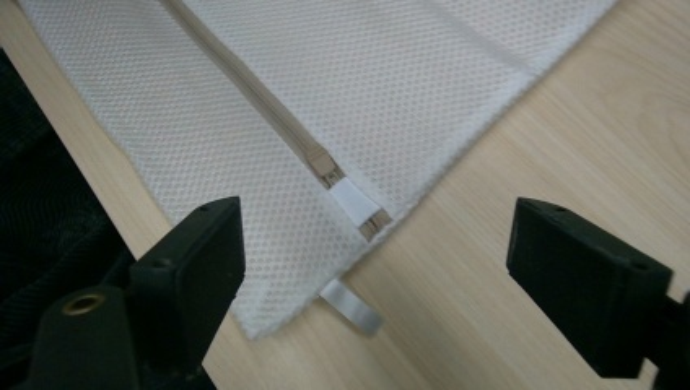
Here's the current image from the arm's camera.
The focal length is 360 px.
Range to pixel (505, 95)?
18.2 cm
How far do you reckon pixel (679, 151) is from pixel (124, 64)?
30.7 cm
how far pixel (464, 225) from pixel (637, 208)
8.1 cm
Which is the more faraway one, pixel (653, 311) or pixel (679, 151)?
Pixel (679, 151)
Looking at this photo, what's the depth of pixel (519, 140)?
18.0 cm
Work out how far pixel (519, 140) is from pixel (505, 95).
2.5 cm
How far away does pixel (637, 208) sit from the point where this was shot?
16.7 cm
